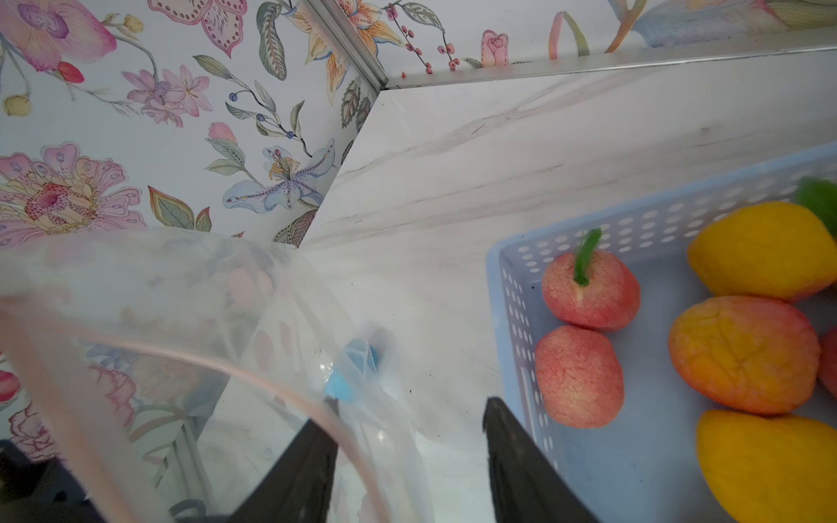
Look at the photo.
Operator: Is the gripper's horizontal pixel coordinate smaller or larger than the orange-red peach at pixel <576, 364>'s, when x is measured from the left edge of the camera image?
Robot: Smaller.
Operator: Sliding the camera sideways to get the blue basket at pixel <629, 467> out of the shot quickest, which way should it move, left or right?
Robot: Left.
